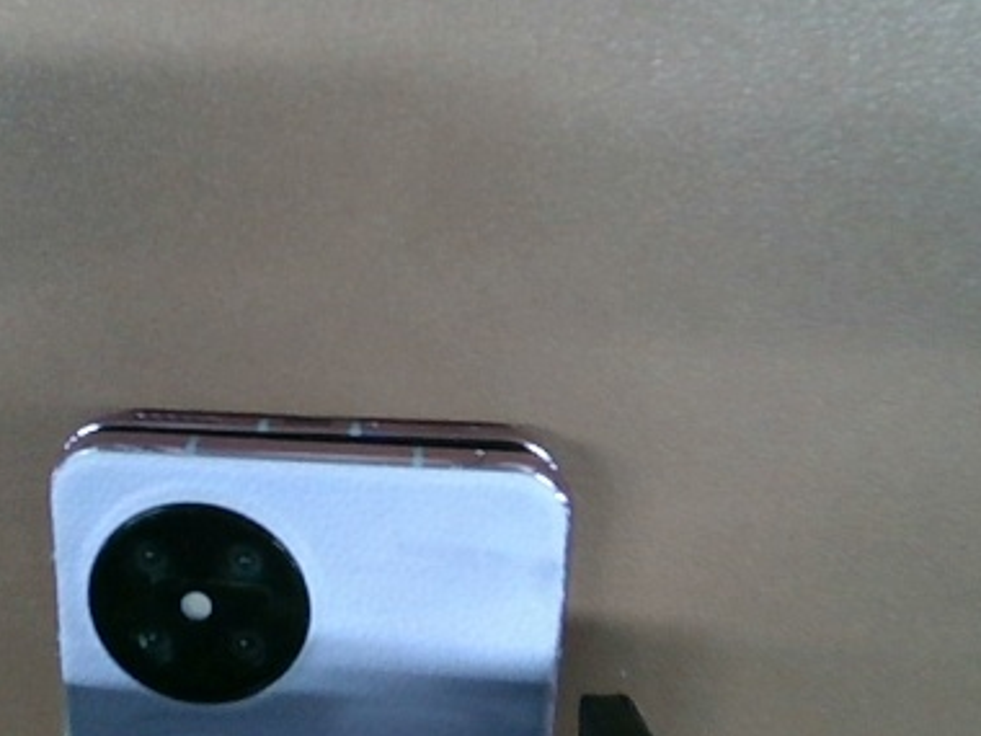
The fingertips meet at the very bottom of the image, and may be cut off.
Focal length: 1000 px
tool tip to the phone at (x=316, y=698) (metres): 0.017
